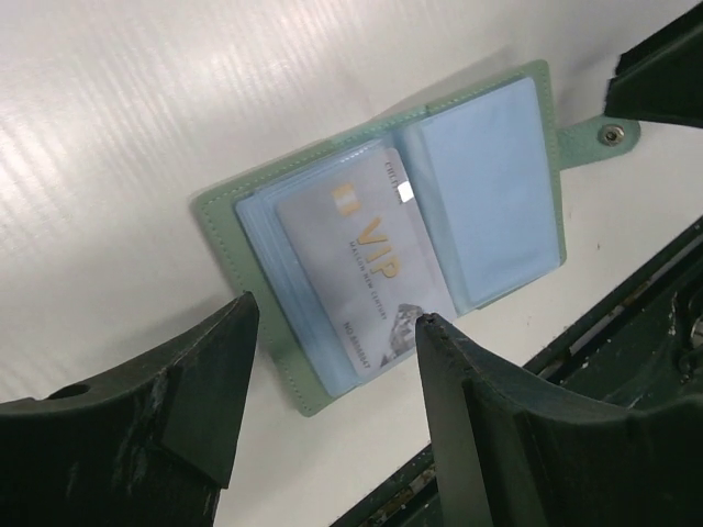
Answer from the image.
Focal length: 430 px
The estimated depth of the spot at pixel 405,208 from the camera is 0.182 meters.
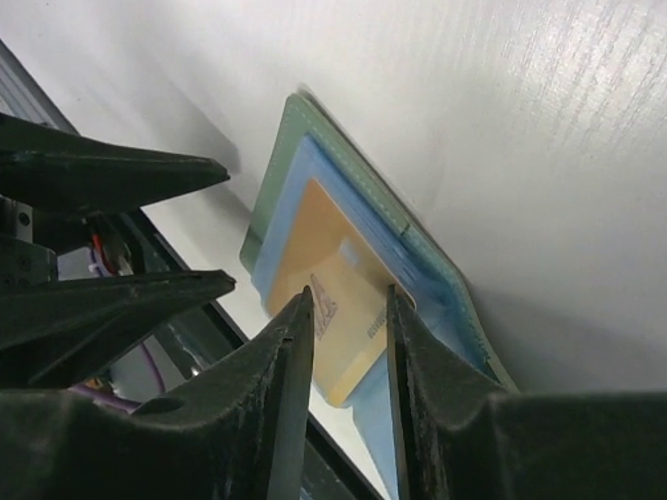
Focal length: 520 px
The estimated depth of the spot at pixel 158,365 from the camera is 0.522 meters.
